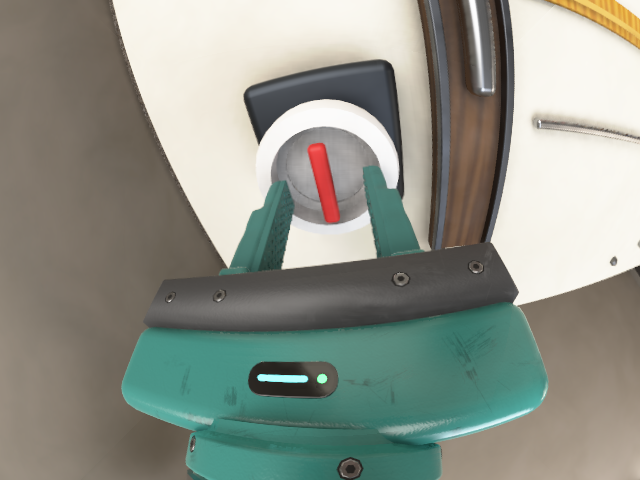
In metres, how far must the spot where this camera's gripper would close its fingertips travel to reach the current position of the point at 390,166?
0.040

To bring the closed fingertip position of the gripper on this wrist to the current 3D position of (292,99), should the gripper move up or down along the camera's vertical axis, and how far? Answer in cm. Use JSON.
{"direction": "up", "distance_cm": 7.2}

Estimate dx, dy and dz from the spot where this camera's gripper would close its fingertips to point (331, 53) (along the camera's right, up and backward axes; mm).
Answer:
(6, 133, -30)

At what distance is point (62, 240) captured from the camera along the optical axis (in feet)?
1.666

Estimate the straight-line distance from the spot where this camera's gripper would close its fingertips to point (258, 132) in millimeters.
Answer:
85

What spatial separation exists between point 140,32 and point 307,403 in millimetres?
334

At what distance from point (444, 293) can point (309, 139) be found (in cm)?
12.9

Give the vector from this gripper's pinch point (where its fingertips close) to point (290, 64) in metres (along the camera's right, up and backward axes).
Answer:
(-0.031, 0.128, -0.039)

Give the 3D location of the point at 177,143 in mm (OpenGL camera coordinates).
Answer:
(-166, 112, -243)

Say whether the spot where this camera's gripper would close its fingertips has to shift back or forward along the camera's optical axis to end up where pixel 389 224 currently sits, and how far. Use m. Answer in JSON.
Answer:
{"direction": "back", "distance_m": 0.055}

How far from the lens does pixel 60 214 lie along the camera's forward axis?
50.2cm

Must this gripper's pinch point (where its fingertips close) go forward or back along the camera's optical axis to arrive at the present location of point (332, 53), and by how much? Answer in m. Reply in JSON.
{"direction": "forward", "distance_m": 0.030}

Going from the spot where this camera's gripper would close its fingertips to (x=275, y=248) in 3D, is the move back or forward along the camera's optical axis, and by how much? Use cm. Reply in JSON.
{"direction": "back", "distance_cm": 3.6}

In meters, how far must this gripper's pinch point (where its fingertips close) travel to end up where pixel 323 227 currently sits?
0.033

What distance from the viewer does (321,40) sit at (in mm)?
171

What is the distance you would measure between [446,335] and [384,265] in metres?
0.025

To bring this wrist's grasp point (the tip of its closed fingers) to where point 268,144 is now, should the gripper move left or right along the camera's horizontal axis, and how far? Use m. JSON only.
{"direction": "left", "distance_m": 0.034}

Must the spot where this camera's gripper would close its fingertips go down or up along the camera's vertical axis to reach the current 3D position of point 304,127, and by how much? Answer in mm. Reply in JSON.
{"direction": "up", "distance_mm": 29}

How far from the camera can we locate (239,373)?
0.156 feet

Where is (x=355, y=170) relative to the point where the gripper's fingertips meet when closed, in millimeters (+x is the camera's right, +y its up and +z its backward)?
(20, 15, -14)
